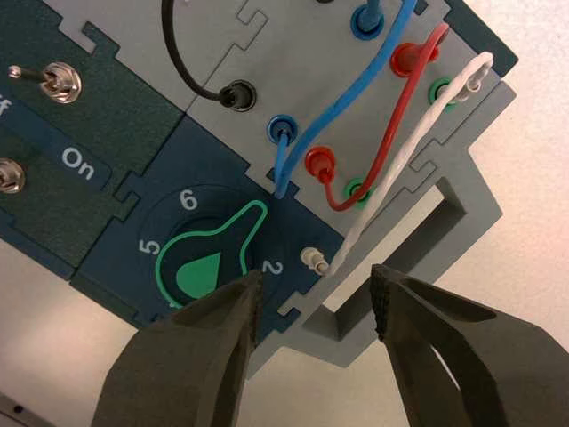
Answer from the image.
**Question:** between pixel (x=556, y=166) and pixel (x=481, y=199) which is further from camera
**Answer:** pixel (x=556, y=166)

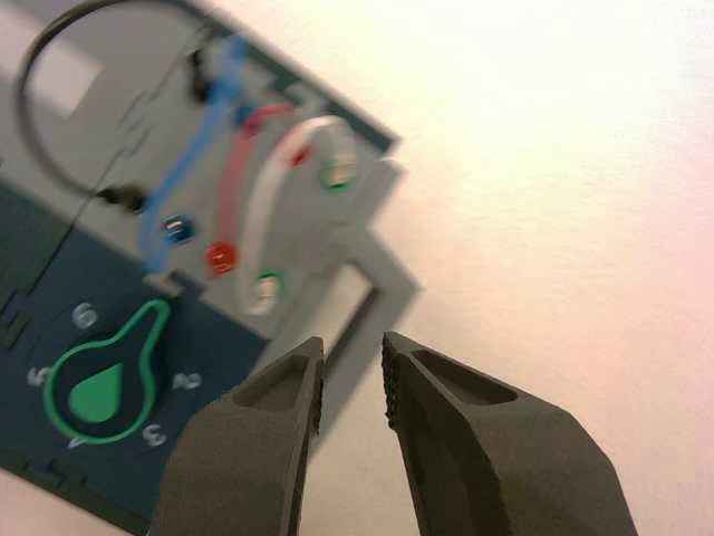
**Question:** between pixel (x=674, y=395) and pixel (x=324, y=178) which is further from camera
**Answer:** pixel (x=674, y=395)

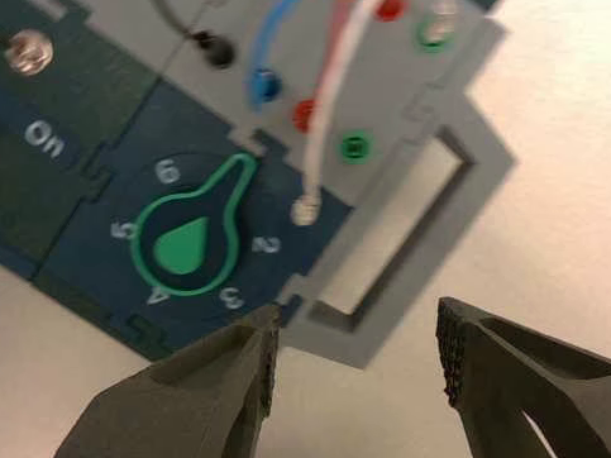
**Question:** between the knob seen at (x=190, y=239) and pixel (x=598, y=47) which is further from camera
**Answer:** pixel (x=598, y=47)

